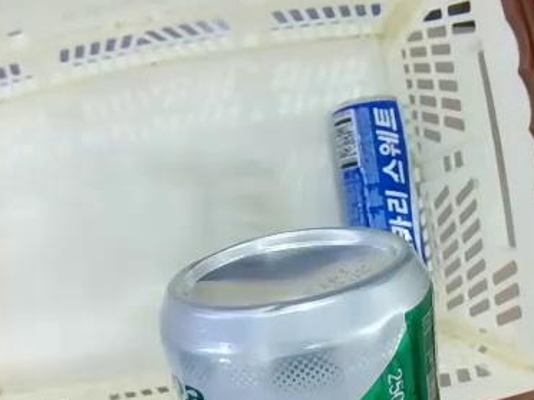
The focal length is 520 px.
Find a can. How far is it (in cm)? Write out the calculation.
Location: (366, 126)
Endpoints: (341, 188), (410, 176)
Span in pixels = √((410 − 341)² + (188 − 176)²) = 70 px
Physical span ≈ 4.9 cm
Distance from the camera = focal length × physical span ÷ span in pixels = 520 × 4.9 ÷ 70 = 36.4 cm
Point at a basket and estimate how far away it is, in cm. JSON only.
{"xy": [92, 102], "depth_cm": 36.2}
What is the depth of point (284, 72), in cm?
38.0
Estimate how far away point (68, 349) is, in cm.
37.1
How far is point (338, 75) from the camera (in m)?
0.385
